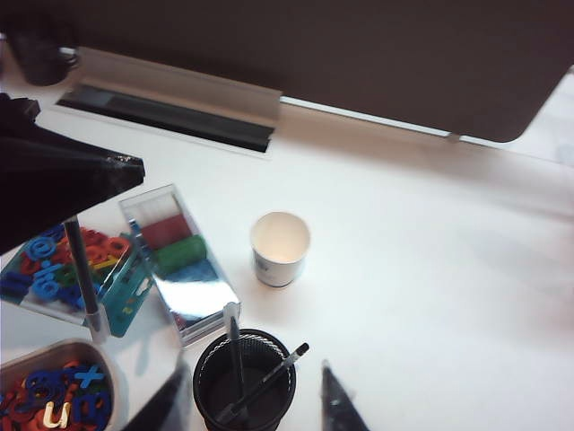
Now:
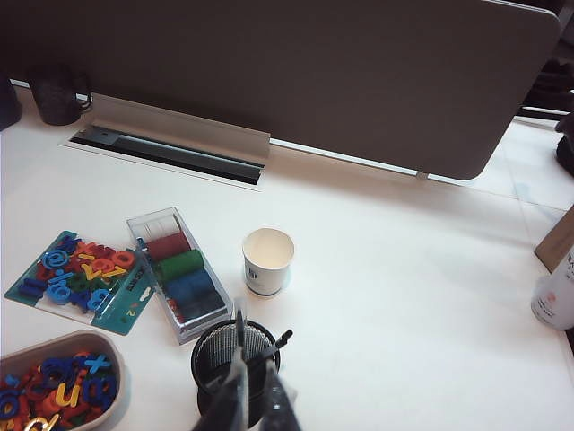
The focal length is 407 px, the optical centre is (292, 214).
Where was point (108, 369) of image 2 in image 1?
[102, 382]
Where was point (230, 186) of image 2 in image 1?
[236, 154]
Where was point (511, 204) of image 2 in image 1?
[555, 170]
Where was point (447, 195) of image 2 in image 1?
[481, 160]
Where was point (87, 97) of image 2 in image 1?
[74, 51]
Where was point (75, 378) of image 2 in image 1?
[65, 393]
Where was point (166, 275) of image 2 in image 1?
[164, 267]
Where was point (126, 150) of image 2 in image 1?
[119, 113]
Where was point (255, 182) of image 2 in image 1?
[264, 149]
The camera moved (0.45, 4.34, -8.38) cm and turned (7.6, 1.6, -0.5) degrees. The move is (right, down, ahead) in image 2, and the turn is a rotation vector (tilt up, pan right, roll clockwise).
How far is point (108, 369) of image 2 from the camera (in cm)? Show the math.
Match in image 1: (102, 382)
Lens distortion: small
Without the rotation = (102, 382) rotated by (-7.6, -1.6, 0.5) degrees = (73, 450)
Disparity in y = 450 - 369 = 81 px
Pixels from centre = 450 - 214 = 236 px
Depth = (focal length · move down - pixels from centre · move ahead) / disparity = (407 · 4.34 - 236 · (-8.38)) / 81 = (1766.38 - (-1977.68)) / 81 = 3744.06 / 81 = 46.2 cm
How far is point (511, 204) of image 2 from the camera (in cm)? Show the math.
Match in image 1: (555, 170)
Lens distortion: small
Without the rotation = (555, 170) rotated by (-7.6, -1.6, 0.5) degrees = (538, 227)
Disparity in x = 538 - 511 = 27 px
Pixels from centre = 538 - 292 = 246 px
Depth = (focal length · move right - pixels from centre · move ahead) / disparity = (407 · 0.45 - 246 · (-8.38)) / 27 = (183.15 - (-2061.48)) / 27 = 2244.63 / 27 = 83.1 cm
